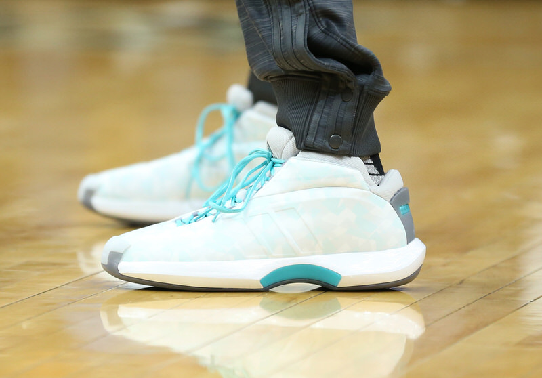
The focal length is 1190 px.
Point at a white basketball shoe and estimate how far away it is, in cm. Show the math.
Position in the image: (280, 229)
Endpoints: (104, 251), (408, 213)
Size in the image = sqrt((408 - 104)^2 + (251 - 213)^2) = 306 px
Physical size: about 30.2 cm
Distance from the camera = focal length * physical size / size in the image = 1190 * 30.2 / 306 = 117.4 cm
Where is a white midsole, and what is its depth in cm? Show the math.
Position in the image: (259, 268)
Endpoints: (120, 274), (421, 263)
Size in the image = sqrt((421 - 120)^2 + (274 - 263)^2) = 301 px
Physical size: about 29.6 cm
Distance from the camera = focal length * physical size / size in the image = 1190 * 29.6 / 301 = 117.0 cm
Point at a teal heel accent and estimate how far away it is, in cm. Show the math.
Position in the image: (301, 274)
Endpoints: (259, 280), (341, 276)
Size in the image = sqrt((341 - 259)^2 + (280 - 276)^2) = 82 px
Physical size: about 8.1 cm
Distance from the camera = focal length * physical size / size in the image = 1190 * 8.1 / 82 = 117.5 cm
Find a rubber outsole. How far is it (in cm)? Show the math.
Position in the image: (118, 275)
Endpoints: (104, 269), (410, 280)
Size in the image = sqrt((410 - 104)^2 + (280 - 269)^2) = 306 px
Physical size: about 30.4 cm
Distance from the camera = focal length * physical size / size in the image = 1190 * 30.4 / 306 = 118.2 cm
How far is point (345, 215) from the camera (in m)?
1.171
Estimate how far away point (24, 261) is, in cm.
130.3
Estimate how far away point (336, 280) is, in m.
1.170
